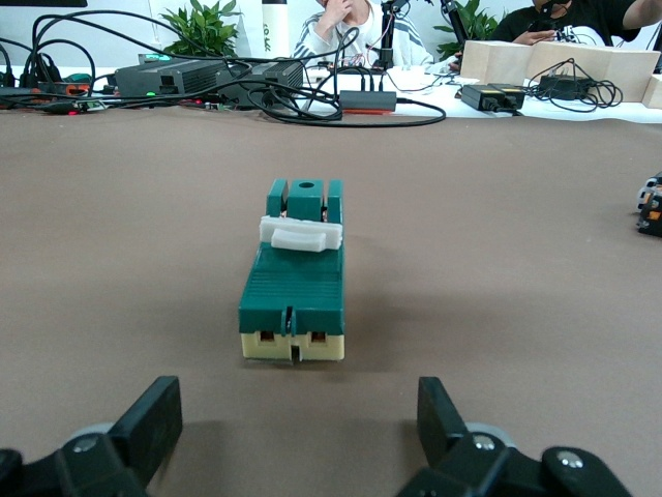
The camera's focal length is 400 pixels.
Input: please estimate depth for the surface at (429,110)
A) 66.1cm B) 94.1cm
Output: A
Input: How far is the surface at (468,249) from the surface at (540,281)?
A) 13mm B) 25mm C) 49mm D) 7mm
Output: C
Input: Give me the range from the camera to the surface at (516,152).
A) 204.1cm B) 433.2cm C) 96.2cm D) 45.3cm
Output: D
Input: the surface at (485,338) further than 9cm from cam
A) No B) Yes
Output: B
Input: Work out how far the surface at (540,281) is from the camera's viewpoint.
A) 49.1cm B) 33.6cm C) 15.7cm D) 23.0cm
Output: D
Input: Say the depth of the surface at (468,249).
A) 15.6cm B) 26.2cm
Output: B
